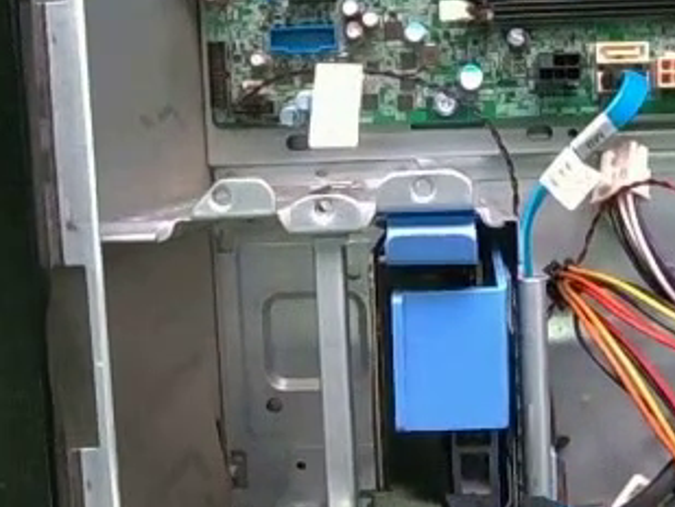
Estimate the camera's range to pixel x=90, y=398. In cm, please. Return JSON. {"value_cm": 16}
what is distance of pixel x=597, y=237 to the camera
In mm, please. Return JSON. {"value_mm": 296}
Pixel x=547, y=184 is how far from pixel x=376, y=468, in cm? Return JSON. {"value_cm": 11}
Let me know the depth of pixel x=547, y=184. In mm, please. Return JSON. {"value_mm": 240}
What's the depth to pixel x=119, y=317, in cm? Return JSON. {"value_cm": 23}
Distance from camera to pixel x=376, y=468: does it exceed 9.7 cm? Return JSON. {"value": true}
